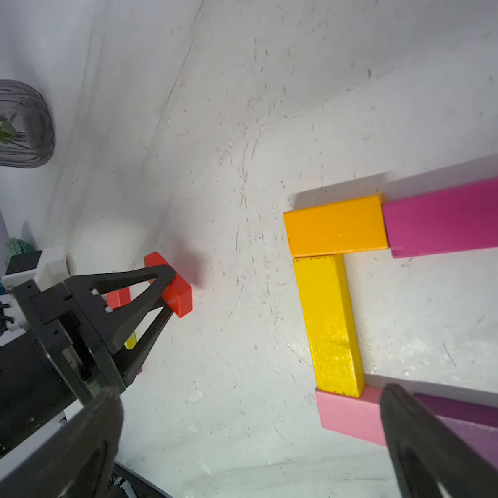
How much further along its pointing direction must the tool tip go to reach the level of the long yellow block at (318, 271)? (Unit: inches) Around 3.6 in to go.
Tell me the distance between the camera and the magenta block at (486, 213). (Unit: inches) It's roughly 5.0 in from the lens.
8 in forward along the gripper axis — would that still leave it short of the red block at (179, 290)? True or false? false
For the magenta block at (486, 213), what's the left/right correction for the gripper? (Unit: inches) About 4.2 in to the right, I think.
Relative to where the hand is now, is the long yellow block at (318, 271) left or right? Should be right.
Operator check: the red block at (179, 290) left or right of TCP? Left, no doubt.
